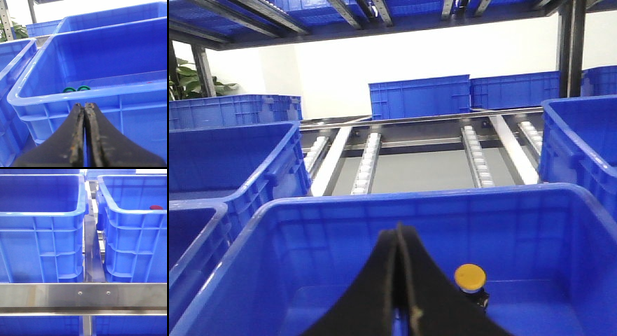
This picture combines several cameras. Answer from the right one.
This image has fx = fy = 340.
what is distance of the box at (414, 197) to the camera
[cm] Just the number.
46.2
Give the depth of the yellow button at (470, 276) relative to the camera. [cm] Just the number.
43.6
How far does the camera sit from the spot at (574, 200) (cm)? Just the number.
43.8
